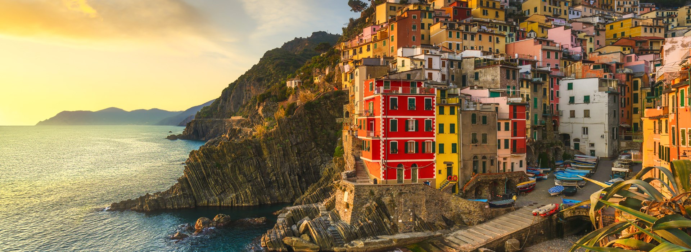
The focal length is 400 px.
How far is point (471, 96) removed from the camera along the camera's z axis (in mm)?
49219

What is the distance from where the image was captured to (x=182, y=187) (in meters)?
59.8

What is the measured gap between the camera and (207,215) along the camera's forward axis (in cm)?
5478

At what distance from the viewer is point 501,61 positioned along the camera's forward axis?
5575 cm

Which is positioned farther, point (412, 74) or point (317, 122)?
point (317, 122)

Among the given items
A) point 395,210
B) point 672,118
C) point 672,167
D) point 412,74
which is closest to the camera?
point 672,167

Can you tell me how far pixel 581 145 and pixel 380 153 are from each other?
37977mm

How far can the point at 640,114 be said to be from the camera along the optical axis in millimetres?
63750

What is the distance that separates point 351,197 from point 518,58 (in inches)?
1578

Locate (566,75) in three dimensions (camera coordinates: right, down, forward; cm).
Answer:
(3875, -880, 6994)

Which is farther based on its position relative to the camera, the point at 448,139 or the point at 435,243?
the point at 448,139

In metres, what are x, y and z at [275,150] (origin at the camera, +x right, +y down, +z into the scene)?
(-11.66, 4.08, 66.12)

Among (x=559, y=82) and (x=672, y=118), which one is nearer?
(x=672, y=118)

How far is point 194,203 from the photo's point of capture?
5909 centimetres

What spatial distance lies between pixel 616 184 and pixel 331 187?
38659 mm

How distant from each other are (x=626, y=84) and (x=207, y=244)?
68.7m

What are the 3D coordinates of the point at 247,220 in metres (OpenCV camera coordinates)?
(-12.53, 12.03, 51.00)

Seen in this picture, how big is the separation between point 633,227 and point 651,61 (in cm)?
6846

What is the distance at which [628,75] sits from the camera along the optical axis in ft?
219

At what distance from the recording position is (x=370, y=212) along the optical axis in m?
39.5

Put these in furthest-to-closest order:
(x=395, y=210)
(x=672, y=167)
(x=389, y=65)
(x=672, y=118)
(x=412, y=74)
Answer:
(x=389, y=65) > (x=412, y=74) > (x=395, y=210) > (x=672, y=118) > (x=672, y=167)

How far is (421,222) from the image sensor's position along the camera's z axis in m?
39.9

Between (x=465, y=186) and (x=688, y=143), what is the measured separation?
62.9 feet
